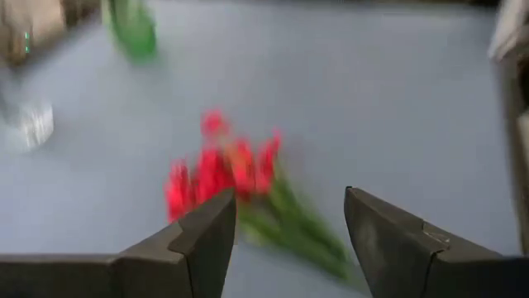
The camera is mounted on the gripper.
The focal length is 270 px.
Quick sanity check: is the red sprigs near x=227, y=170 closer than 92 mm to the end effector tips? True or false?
false

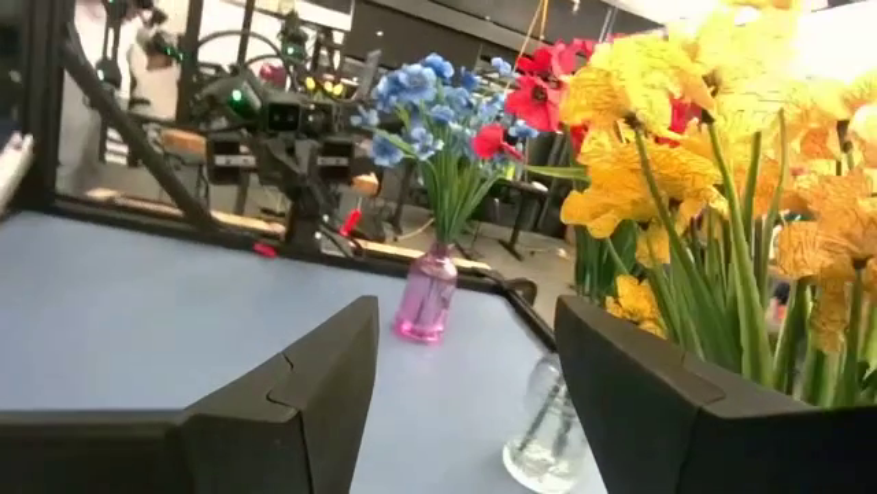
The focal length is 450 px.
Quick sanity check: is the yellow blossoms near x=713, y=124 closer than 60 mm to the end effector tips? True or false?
false

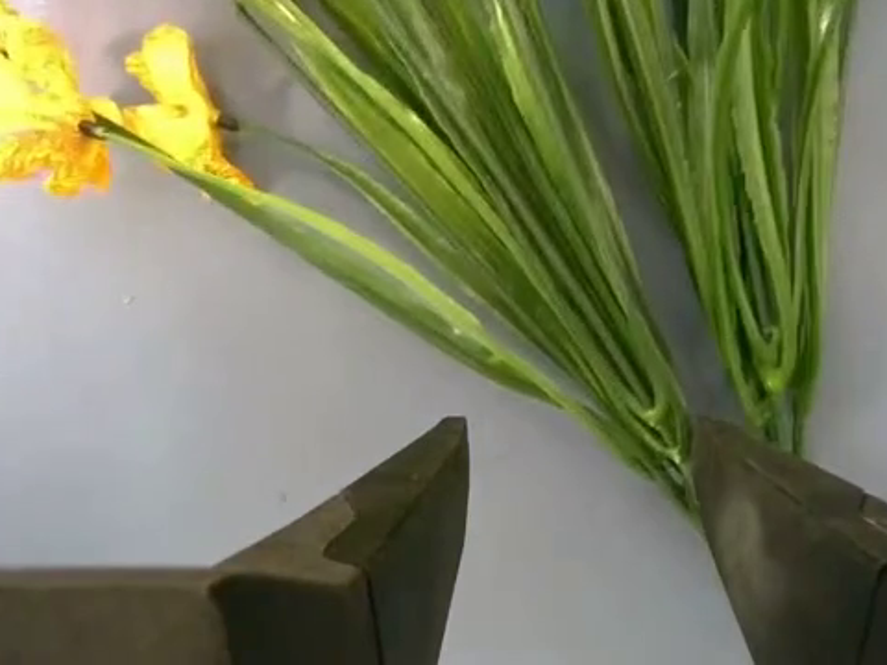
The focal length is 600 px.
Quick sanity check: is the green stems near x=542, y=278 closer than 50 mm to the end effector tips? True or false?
true

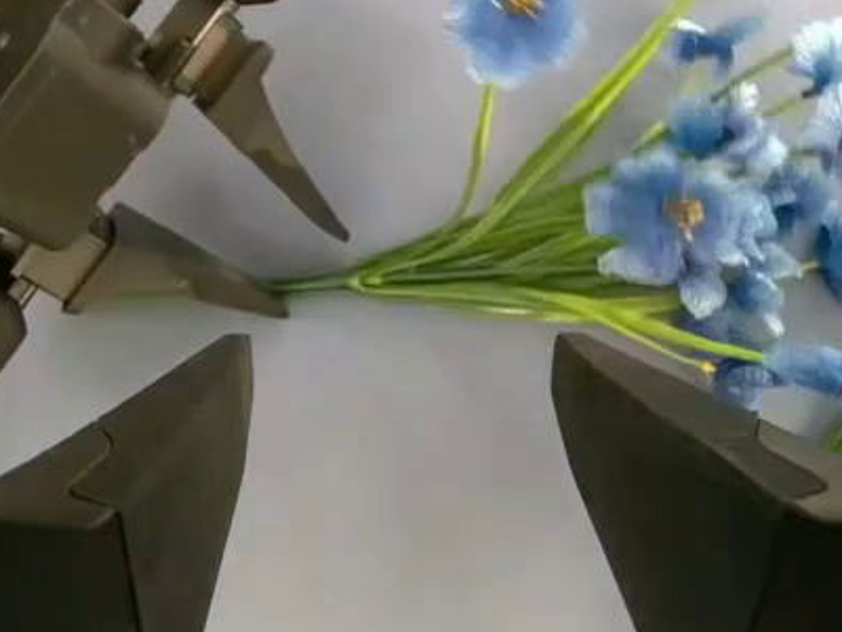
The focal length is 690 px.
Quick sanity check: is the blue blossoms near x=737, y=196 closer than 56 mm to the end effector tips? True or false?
false

